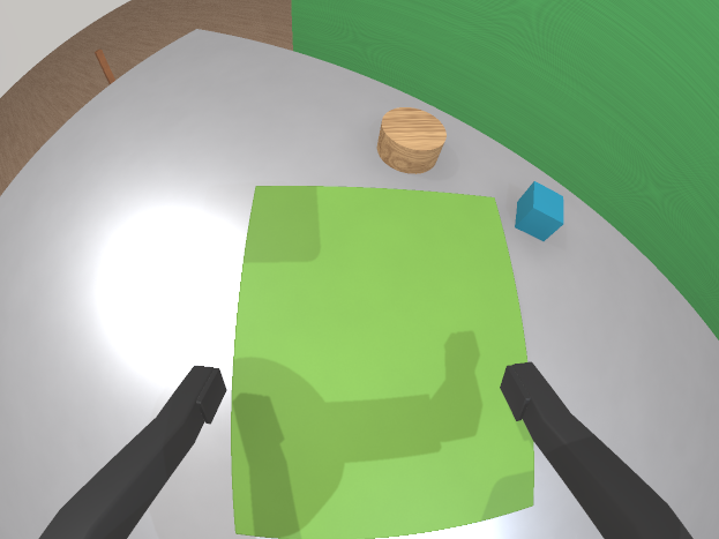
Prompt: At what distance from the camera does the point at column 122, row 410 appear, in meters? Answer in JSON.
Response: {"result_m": 0.161}

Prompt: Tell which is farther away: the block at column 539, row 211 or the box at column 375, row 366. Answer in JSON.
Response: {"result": "block"}

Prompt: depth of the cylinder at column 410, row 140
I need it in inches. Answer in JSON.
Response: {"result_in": 9.3}

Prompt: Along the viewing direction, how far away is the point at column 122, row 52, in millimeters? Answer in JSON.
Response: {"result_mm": 1470}

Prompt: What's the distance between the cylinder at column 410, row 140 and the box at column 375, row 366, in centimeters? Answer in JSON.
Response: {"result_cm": 18.4}

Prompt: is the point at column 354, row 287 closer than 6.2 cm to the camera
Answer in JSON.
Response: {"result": false}

